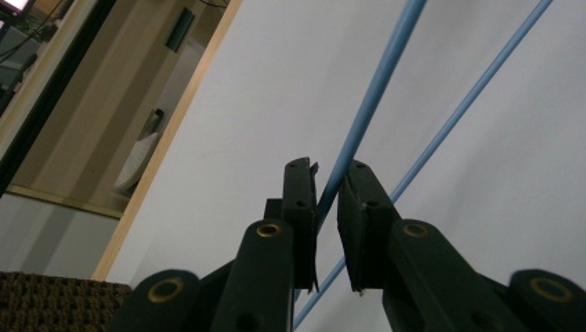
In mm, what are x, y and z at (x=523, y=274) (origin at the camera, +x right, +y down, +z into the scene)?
(44, 21, 58)

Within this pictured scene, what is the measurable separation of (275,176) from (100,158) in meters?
1.263

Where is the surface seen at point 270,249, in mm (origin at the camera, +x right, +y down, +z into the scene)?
(-5, 18, 65)

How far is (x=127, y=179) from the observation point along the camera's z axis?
172.9 centimetres

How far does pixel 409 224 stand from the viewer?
0.240ft

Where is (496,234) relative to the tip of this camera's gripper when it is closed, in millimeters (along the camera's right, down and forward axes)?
(91, 26, 34)

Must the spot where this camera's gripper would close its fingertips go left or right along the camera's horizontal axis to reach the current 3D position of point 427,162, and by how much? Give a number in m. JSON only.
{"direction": "right", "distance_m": 0.072}

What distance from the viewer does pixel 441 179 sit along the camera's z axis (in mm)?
174

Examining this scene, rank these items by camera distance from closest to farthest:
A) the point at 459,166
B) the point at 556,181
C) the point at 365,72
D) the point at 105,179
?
the point at 556,181 < the point at 459,166 < the point at 365,72 < the point at 105,179

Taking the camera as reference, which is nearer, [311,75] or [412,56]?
[412,56]

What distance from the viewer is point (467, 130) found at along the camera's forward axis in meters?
0.175

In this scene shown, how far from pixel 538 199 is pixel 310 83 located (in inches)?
7.71

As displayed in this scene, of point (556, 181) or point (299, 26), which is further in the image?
point (299, 26)

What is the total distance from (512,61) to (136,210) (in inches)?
18.97

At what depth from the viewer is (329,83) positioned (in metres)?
0.264

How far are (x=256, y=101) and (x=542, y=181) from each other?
0.255 meters

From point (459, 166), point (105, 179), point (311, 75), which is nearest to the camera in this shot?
point (459, 166)

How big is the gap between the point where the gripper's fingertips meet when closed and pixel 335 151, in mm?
122

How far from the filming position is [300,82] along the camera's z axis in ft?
0.955

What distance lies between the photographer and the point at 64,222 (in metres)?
1.160

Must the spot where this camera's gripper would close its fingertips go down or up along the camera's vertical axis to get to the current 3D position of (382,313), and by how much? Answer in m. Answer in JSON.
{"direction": "down", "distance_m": 0.075}

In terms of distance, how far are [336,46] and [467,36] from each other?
0.113m

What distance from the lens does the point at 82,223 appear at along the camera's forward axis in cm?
120.5

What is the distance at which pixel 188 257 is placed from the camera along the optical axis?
296 mm

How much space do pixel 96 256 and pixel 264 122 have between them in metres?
1.313

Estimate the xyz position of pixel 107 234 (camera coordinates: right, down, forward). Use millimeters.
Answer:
(-797, 292, 1274)

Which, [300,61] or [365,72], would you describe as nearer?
[365,72]
